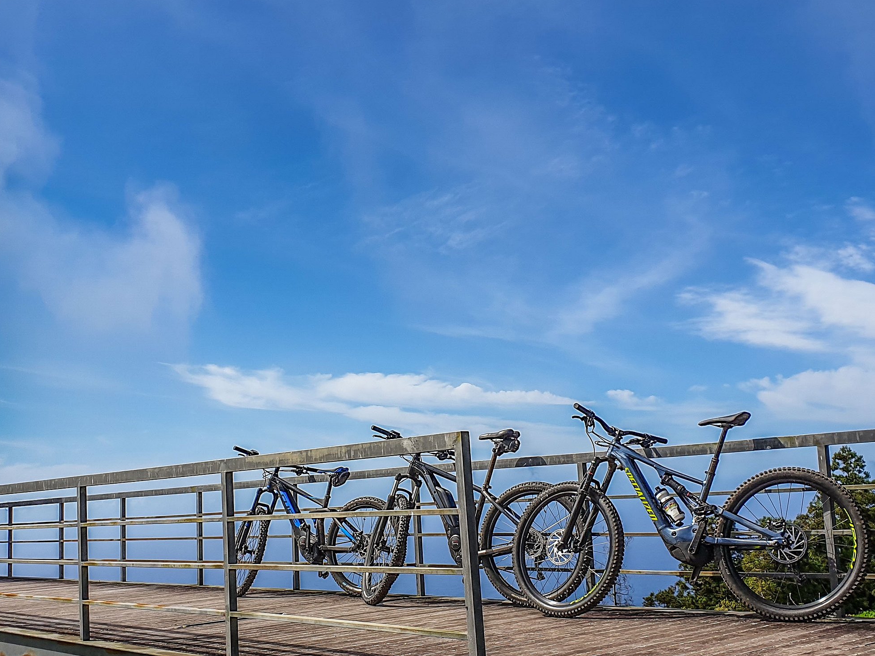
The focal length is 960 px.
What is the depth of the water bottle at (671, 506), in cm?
587.1
